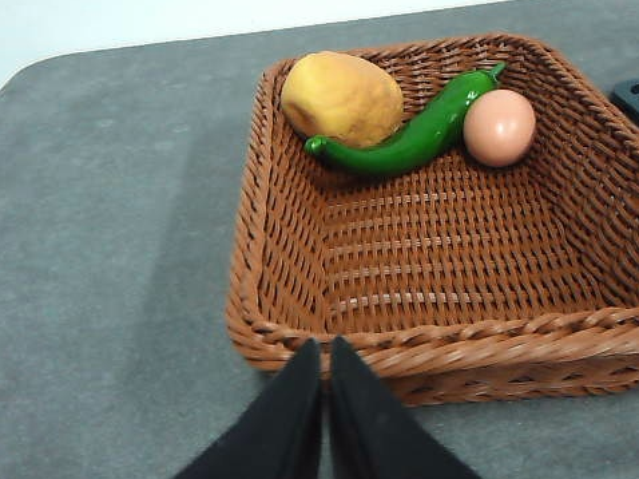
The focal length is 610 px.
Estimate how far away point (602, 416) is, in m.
0.24
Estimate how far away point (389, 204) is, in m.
0.36
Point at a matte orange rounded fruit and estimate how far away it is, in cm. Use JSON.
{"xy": [342, 98], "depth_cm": 34.9}
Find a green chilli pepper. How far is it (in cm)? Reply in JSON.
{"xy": [409, 135], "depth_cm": 37.9}
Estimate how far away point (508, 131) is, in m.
0.36
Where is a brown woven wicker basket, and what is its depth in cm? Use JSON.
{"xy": [448, 356], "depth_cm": 19.5}
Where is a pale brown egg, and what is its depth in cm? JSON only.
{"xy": [501, 127], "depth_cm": 36.0}
